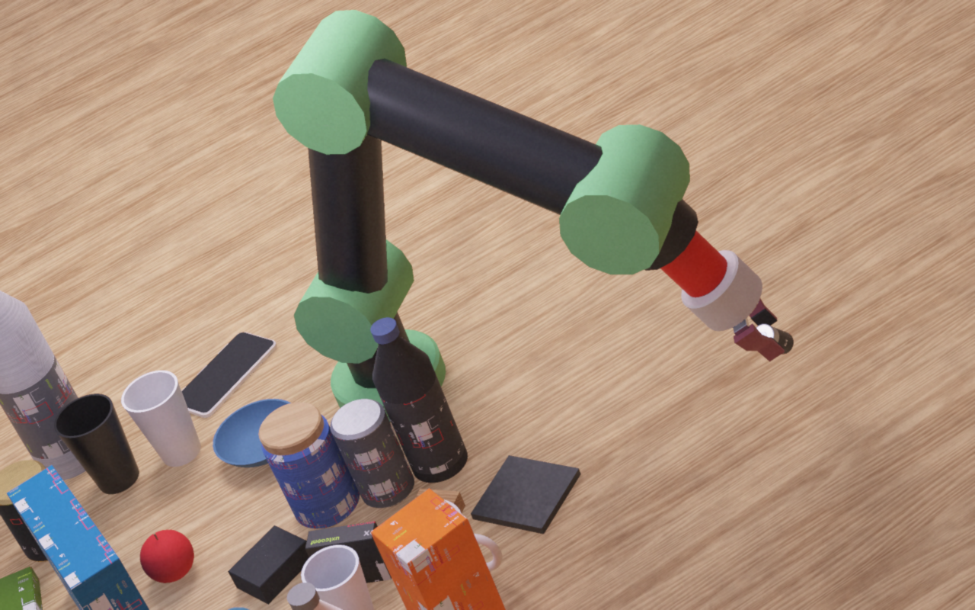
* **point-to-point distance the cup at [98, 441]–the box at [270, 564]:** 0.31 m
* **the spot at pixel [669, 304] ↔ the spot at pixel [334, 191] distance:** 0.48 m
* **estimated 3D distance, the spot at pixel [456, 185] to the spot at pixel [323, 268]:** 0.50 m
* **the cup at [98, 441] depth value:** 2.38 m
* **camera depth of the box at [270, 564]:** 2.22 m
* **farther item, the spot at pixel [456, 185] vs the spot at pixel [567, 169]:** the spot at pixel [456, 185]
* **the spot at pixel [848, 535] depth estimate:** 2.05 m
